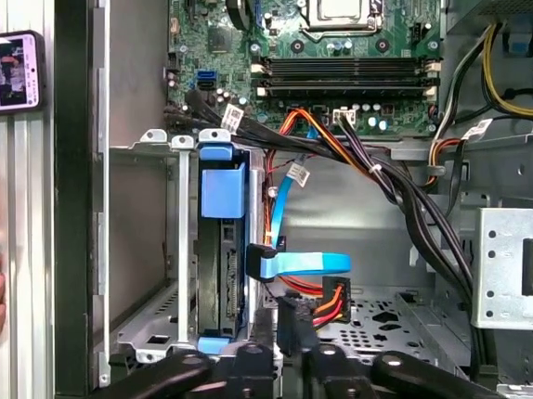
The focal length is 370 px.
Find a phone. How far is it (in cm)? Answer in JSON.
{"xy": [0, 71], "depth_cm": 36.3}
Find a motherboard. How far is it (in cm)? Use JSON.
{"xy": [334, 37], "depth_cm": 32.6}
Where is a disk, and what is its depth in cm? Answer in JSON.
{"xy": [221, 259], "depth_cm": 20.4}
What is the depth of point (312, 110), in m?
0.322
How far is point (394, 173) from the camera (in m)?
0.271
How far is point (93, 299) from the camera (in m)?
0.195
